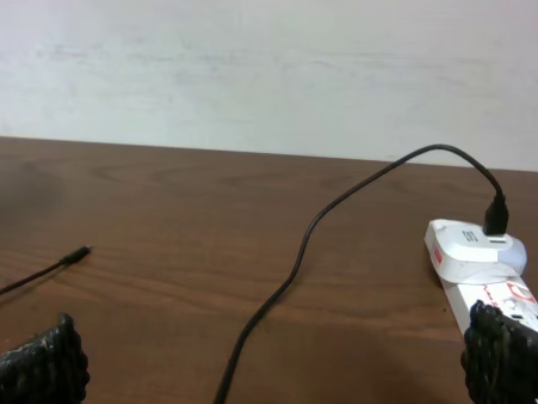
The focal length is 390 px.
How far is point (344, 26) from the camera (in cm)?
52.5
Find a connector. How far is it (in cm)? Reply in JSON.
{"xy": [496, 215], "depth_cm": 31.8}
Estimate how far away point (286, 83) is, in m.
0.570
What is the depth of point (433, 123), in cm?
57.3
